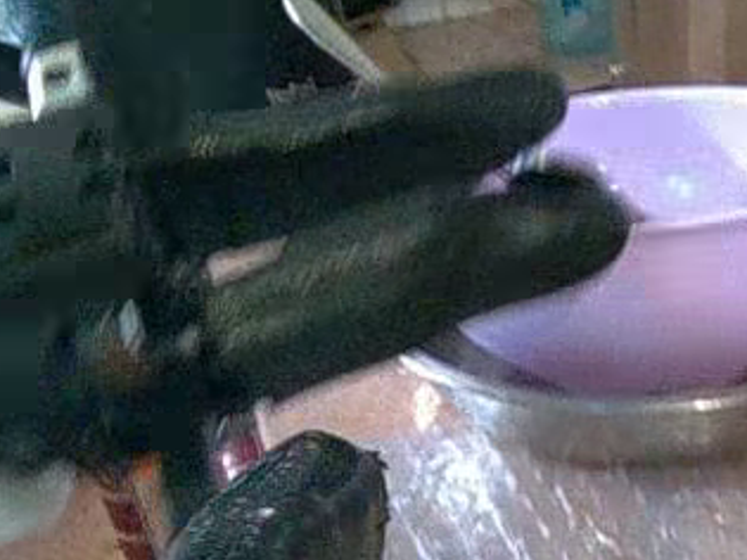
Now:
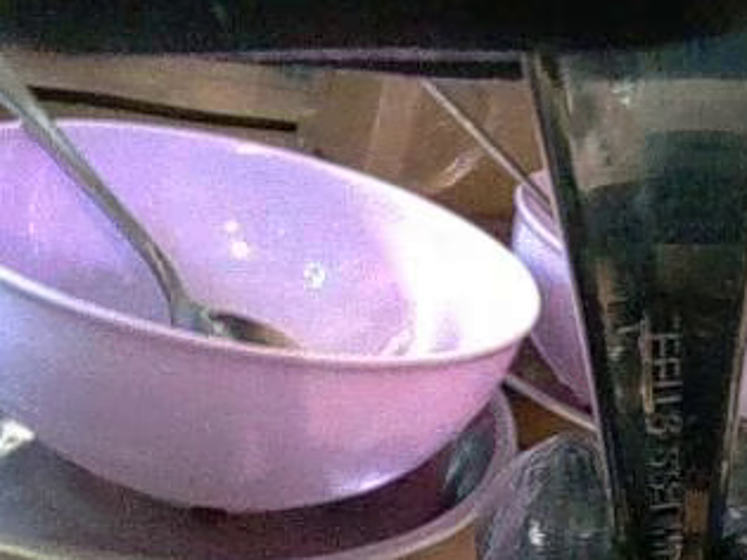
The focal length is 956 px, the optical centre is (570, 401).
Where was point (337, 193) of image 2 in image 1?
[717, 96]
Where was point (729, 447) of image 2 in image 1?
moved
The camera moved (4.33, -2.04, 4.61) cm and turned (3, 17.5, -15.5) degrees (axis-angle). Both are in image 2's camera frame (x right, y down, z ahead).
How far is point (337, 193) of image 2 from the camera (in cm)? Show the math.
Match in image 1: (717, 96)
Lens distortion: small
With the camera's turn undone = (717, 96) rotated by (-3, -17.5, 15.5) degrees = (494, 163)
Disparity in x = 494 - 337 = 157 px
Pixels from centre = 494 - 570 = -76 px
Depth = (focal length * move right - pixels from centre * move ahead) / disparity = (956 * 4.33 - (-76) * 4.61) / 157 = (4139.48 - (-350.36)) / 157 = 4489.84 / 157 = 28.6 cm
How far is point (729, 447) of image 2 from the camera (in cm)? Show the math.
Match in image 1: it moved, so can't triangulate
Estimated depth ~ 7.0 cm
